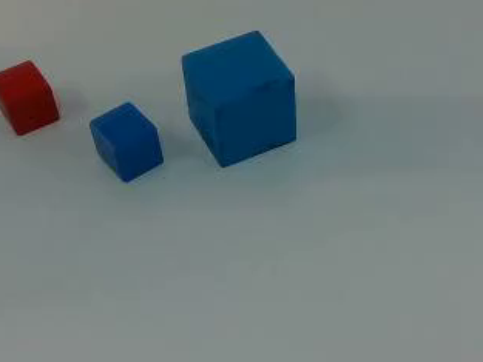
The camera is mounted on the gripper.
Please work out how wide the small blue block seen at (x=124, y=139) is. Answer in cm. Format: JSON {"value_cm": 3.8}
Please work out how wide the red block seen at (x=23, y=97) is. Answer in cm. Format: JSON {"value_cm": 3.3}
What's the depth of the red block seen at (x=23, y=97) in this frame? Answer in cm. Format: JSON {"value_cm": 55.8}
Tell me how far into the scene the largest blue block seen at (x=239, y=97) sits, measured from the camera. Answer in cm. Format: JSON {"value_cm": 51.3}
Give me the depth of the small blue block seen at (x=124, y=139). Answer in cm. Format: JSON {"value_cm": 52.7}
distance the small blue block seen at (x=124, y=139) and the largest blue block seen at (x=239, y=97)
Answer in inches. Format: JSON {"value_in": 2.7}
